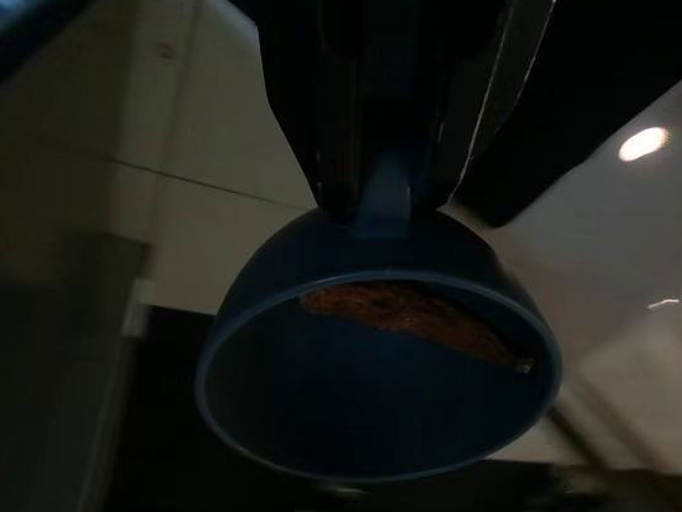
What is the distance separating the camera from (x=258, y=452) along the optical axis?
0.133 m

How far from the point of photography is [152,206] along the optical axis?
862 millimetres

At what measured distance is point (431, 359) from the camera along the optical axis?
16.3cm

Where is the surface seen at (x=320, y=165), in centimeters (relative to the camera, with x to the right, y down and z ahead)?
(-0.3, -1.4, 7.8)

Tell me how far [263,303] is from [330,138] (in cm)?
3.5

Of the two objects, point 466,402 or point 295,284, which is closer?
point 295,284

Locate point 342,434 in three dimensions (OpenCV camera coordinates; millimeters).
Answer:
(1, 58, 157)

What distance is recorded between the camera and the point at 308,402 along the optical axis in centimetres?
16.1

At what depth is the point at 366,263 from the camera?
87mm

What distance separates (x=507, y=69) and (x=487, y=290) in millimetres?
39

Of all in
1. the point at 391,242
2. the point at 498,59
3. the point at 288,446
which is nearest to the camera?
the point at 498,59

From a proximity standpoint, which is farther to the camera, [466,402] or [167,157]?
[167,157]

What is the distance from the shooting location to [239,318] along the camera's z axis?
0.317 feet

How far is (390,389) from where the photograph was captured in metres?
0.168

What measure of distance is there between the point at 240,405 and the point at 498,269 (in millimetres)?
79

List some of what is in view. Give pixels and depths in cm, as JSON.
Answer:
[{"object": "blue bowl", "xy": [378, 364], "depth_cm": 17.2}]

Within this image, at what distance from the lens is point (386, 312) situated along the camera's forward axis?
0.125 metres
